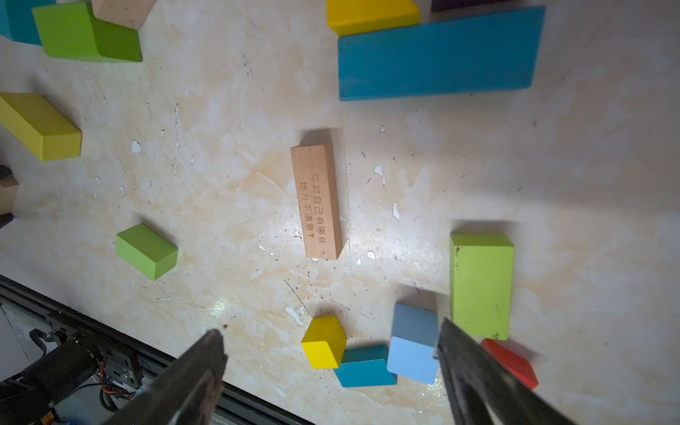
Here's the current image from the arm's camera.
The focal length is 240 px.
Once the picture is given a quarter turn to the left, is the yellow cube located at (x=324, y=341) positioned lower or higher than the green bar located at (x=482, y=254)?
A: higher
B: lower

B

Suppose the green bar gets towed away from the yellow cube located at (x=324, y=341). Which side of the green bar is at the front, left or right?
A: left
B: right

B

